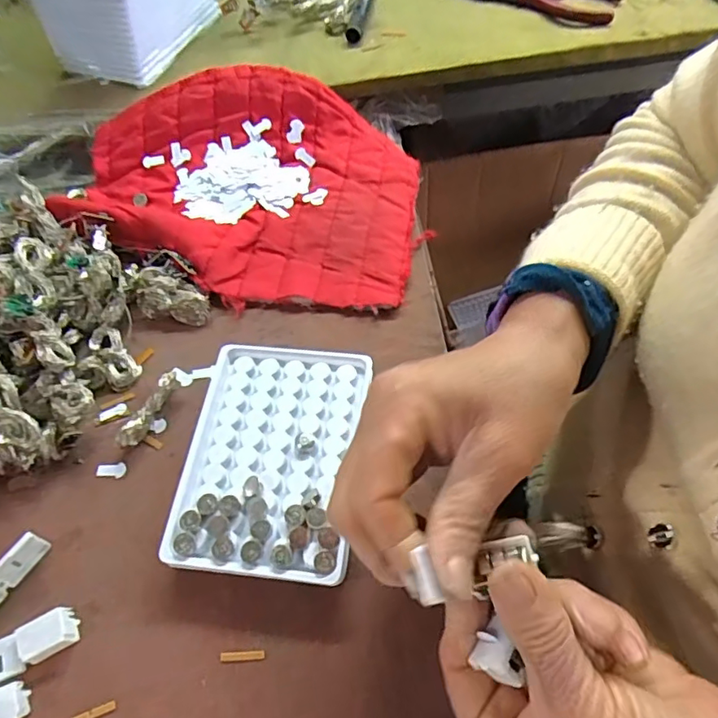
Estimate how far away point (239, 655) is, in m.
0.273
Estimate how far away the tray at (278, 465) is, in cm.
31.4
